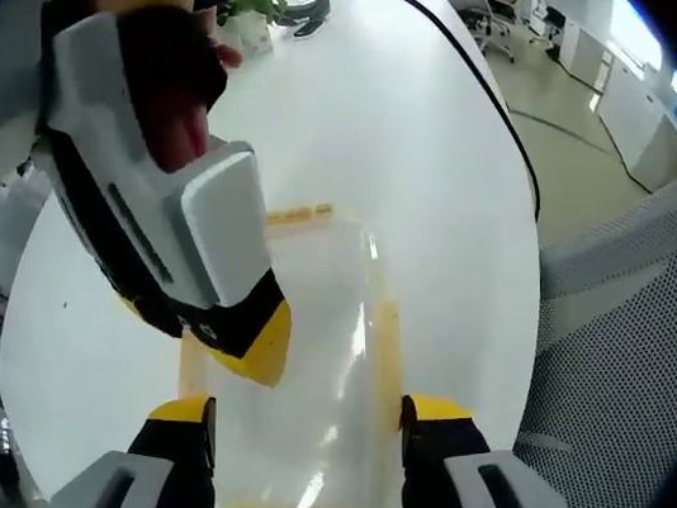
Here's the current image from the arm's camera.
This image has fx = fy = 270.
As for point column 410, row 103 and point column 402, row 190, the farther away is point column 410, row 103.
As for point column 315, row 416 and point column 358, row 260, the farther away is point column 358, row 260.
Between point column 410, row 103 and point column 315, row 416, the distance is 35 cm.
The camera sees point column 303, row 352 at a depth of 19 cm.
